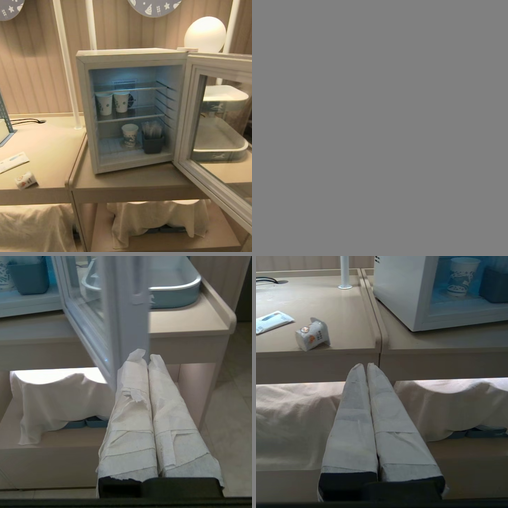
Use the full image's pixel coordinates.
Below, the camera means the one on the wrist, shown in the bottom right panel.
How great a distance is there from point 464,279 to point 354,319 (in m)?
0.316

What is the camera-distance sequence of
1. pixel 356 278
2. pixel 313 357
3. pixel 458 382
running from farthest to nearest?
pixel 356 278 > pixel 458 382 > pixel 313 357

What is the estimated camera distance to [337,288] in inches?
35.60

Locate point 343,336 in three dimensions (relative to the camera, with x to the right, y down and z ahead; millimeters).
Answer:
(-101, -119, 586)

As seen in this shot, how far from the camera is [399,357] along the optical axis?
576 mm

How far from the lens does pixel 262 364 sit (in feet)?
1.708

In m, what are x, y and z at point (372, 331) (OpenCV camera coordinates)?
(-0.028, -0.128, 0.583)

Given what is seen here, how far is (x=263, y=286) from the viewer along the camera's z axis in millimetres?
907

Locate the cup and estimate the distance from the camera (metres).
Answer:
[313, 334], 0.493 metres

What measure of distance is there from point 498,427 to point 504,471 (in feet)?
0.680

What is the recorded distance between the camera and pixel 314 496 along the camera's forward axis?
3.223 feet

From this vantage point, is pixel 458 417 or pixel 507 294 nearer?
pixel 507 294

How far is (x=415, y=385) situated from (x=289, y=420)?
1.564ft

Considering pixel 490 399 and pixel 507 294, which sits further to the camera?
pixel 490 399

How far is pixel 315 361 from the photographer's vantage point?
0.541m

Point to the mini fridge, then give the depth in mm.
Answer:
[399, 298], 638 mm

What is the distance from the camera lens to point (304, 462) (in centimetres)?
82.7

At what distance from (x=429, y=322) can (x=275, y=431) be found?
643mm

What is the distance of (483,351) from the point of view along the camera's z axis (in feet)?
1.958
